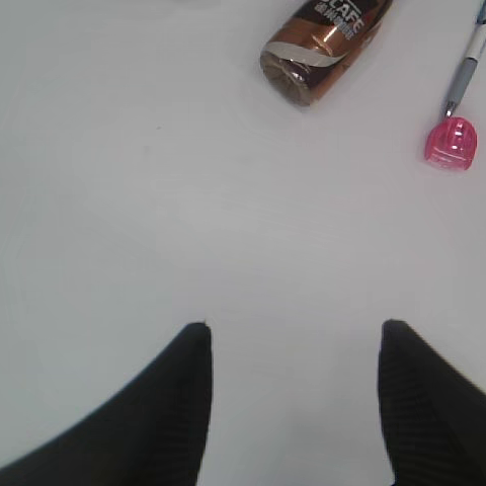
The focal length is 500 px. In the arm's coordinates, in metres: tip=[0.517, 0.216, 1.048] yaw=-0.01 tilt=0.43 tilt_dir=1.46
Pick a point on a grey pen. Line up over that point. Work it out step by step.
Grey pen: pixel (460, 81)
Going straight down, the gripper lands at: (274, 287)
Offset right in the image ~ 0.150 m
Offset up in the image ~ 0.170 m
Image right, in the arm's axes = (cos(yaw), sin(yaw)) = (cos(-0.01), sin(-0.01)) = (1.000, -0.010)
Image up, in the arm's axes = (-sin(yaw), cos(yaw)) = (0.010, 1.000)
Move = offset right * image right + offset up * image up = 0.150 * (1.000, -0.010) + 0.170 * (0.010, 1.000) = (0.152, 0.169) m
Target = tip + move = (0.517, 0.216) + (0.152, 0.169) = (0.669, 0.385) m
Distance to move = sqrt(0.152**2 + 0.169**2) = 0.227 m
Lined up to begin with (within 0.02 m)? 0.227 >= 0.02, so no
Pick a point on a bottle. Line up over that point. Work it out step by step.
Bottle: pixel (318, 45)
Going straight down, the gripper lands at: (274, 287)
Offset right in the image ~ 0.028 m
Offset up in the image ~ 0.176 m
Image right, in the arm's axes = (cos(yaw), sin(yaw)) = (cos(-0.01), sin(-0.01)) = (1.000, -0.010)
Image up, in the arm's axes = (-sin(yaw), cos(yaw)) = (0.010, 1.000)
Move = offset right * image right + offset up * image up = 0.028 * (1.000, -0.010) + 0.176 * (0.010, 1.000) = (0.030, 0.176) m
Target = tip + move = (0.517, 0.216) + (0.030, 0.176) = (0.547, 0.392) m
Distance to move = sqrt(0.030**2 + 0.176**2) = 0.179 m
Lined up to begin with (within 0.02 m)? 0.179 >= 0.02, so no
